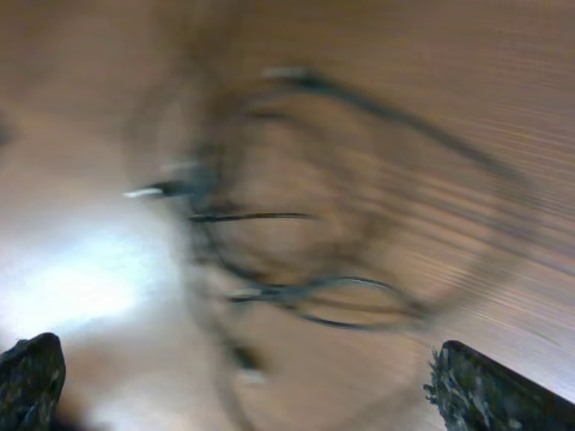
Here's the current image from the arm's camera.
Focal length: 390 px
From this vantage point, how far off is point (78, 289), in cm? ~37.9 cm
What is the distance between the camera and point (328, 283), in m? ~0.283 m
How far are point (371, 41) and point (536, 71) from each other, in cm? ~9.5 cm
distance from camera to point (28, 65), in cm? ~38.2 cm
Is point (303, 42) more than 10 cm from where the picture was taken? yes
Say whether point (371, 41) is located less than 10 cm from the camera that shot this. no
